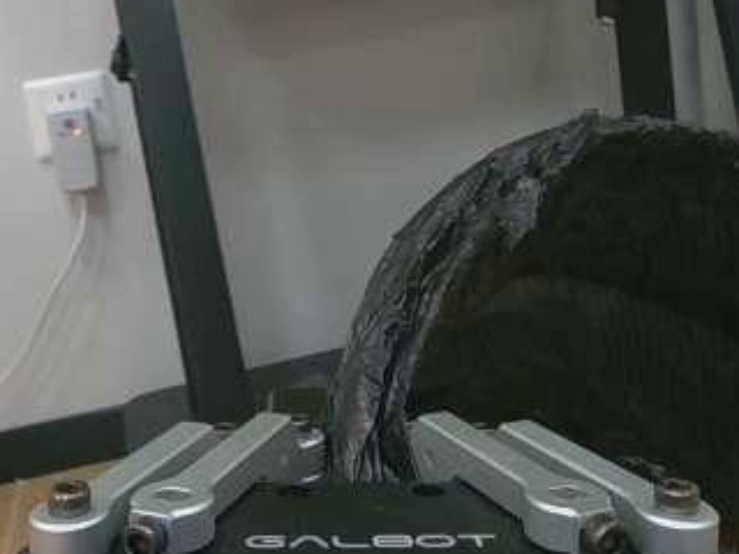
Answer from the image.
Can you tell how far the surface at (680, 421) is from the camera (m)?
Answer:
I'd estimate 0.290m.
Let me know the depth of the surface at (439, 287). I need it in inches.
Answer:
7.4in.
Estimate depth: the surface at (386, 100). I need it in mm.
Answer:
Around 1011mm.
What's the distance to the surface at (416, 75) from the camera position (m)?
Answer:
1.013m from the camera.
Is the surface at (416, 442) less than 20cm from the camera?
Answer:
Yes
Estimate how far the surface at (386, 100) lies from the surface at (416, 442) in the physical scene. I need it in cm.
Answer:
Looks like 87.0cm.
